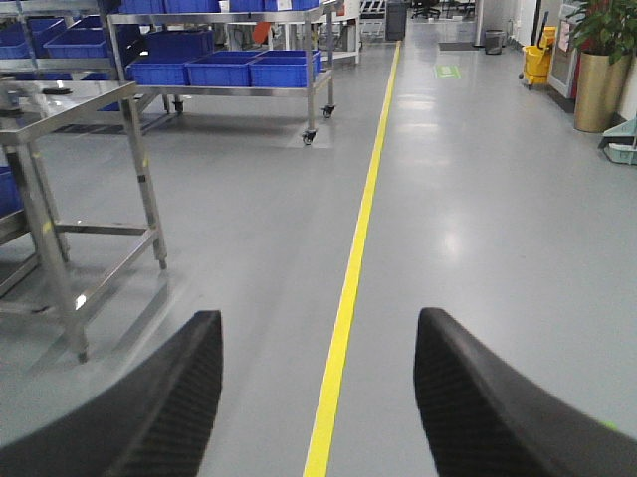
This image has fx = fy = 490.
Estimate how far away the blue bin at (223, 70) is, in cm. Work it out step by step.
True span ≈ 48.0 cm
Edge pixels: (187, 70), (249, 70)
Apparent span = 249 - 187 = 62 px
Depth = focal length · true span / apparent span = 490 · 48.0 / 62 = 379.4 cm
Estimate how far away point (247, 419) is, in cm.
140.1
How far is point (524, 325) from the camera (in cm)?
173.6
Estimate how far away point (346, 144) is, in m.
3.59
